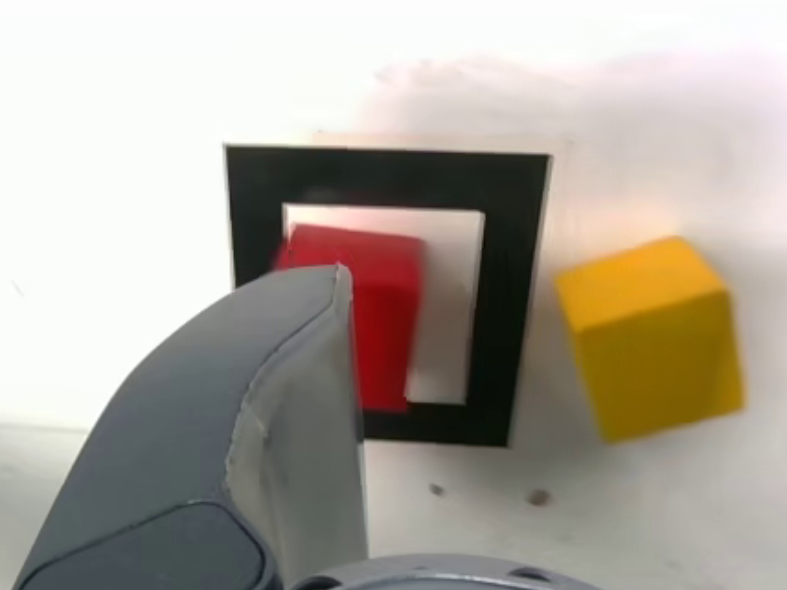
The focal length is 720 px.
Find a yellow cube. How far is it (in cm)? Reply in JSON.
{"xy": [651, 340], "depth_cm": 19.3}
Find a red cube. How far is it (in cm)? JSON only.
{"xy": [383, 291], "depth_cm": 19.2}
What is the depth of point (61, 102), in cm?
21.5
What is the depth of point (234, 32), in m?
0.201
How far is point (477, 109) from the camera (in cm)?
20.5
